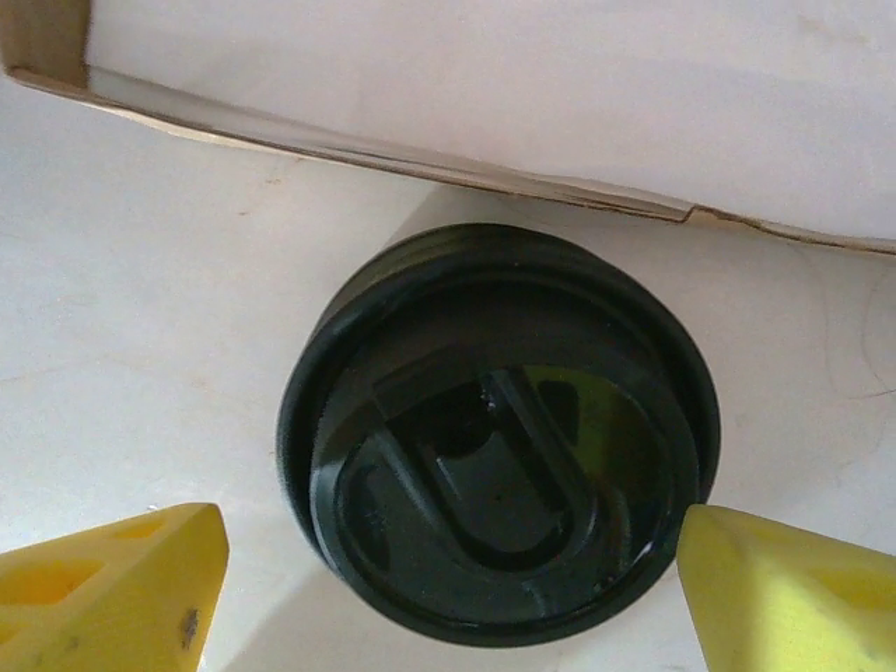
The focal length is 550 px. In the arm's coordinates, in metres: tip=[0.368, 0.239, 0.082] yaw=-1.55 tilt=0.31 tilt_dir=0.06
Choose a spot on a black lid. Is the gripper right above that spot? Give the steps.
Black lid: at (499, 419)
Spot straight below the gripper: (453, 499)
Gap right in the image ~ 0.008 m
Gap up in the image ~ 0.017 m
Image right, in the arm's axes = (cos(yaw), sin(yaw)) = (cos(-1.55), sin(-1.55)) = (0.021, -1.000)
Image up, in the arm's axes = (-sin(yaw), cos(yaw)) = (1.000, 0.021)
Move = gap right * image right + gap up * image up = 0.008 * (0.021, -1.000) + 0.017 * (1.000, 0.021) = (0.017, -0.008) m
Target = tip + move = (0.368, 0.239) + (0.017, -0.008) = (0.385, 0.231) m
Distance to move = sqrt(0.017**2 + (-0.008)**2) = 0.019 m
Lined up (within 0.02 m)? 0.019 < 0.02, so yes
